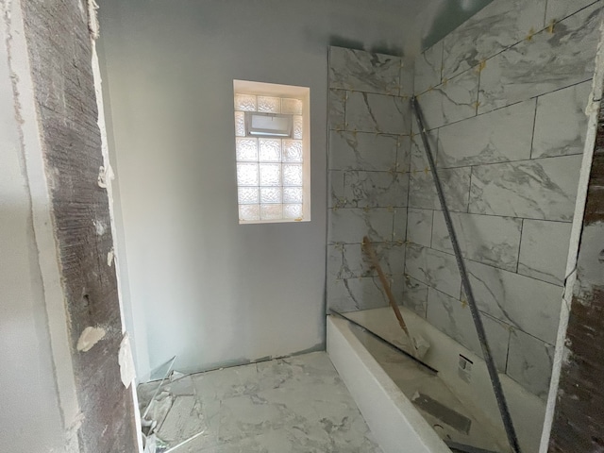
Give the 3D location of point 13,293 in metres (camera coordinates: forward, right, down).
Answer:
(0.27, -0.33, 0.08)

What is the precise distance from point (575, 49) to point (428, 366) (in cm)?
193

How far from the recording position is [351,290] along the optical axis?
1988mm

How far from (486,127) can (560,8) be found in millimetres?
517

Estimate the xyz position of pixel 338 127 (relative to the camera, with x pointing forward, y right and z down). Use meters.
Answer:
(1.80, 0.27, -0.74)

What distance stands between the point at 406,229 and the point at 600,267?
175 centimetres

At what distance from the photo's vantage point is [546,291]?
115cm

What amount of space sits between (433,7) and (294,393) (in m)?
2.84

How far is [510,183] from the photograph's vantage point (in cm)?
129

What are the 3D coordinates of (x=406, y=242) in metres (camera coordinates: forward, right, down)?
(2.07, 0.90, 0.13)

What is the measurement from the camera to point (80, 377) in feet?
1.21

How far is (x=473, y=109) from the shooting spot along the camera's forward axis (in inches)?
57.3

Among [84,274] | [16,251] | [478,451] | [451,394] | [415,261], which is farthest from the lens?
[415,261]

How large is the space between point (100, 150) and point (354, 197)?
164 cm

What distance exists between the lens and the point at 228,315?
179 centimetres

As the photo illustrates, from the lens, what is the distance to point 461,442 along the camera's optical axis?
127 cm

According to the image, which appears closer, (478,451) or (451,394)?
(478,451)

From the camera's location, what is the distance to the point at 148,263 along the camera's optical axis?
5.29 ft

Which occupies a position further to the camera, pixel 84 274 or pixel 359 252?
pixel 359 252

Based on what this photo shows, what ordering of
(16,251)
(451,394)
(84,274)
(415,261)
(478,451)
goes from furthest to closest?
(415,261) > (451,394) > (478,451) > (84,274) > (16,251)

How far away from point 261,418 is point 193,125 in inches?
73.9

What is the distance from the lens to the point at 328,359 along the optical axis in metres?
1.93

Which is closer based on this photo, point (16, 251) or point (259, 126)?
point (16, 251)
